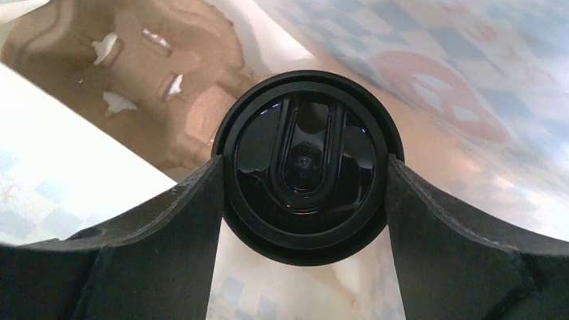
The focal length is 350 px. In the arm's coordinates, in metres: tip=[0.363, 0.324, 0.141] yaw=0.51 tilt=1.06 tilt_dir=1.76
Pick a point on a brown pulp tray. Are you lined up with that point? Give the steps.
Brown pulp tray: pixel (127, 15)
Spot straight below the gripper: (302, 166)
Offset right in the picture ≈ -0.069 m
Offset up in the picture ≈ 0.094 m
Picture right, in the arm's axes = (cos(yaw), sin(yaw)) = (cos(0.51), sin(0.51)) = (0.873, 0.488)
Picture up, in the arm's axes = (-sin(yaw), cos(yaw)) = (-0.488, 0.873)
Move = offset right × picture right + offset up × picture up = -0.069 × (0.873, 0.488) + 0.094 × (-0.488, 0.873) = (-0.106, 0.048) m
Goal = tip + move = (0.363, 0.324) + (-0.106, 0.048) = (0.257, 0.372) m
Distance to move = √((-0.106)² + 0.048²) = 0.116 m
Lined up (within 0.02 m)? 0.116 ≥ 0.02, so no
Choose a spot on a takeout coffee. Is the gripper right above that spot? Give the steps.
Takeout coffee: pixel (306, 135)
Spot straight below the gripper: (302, 166)
Offset right in the picture ≈ 0.002 m
Offset up in the picture ≈ 0.014 m
Picture right, in the arm's axes = (cos(yaw), sin(yaw)) = (cos(0.51), sin(0.51)) = (0.873, 0.488)
Picture up, in the arm's axes = (-sin(yaw), cos(yaw)) = (-0.488, 0.873)
Move = offset right × picture right + offset up × picture up = 0.002 × (0.873, 0.488) + 0.014 × (-0.488, 0.873) = (-0.005, 0.013) m
Goal = tip + move = (0.363, 0.324) + (-0.005, 0.013) = (0.358, 0.337) m
Distance to move = √((-0.005)² + 0.013²) = 0.014 m
Lined up (within 0.02 m)? 0.014 < 0.02, so yes
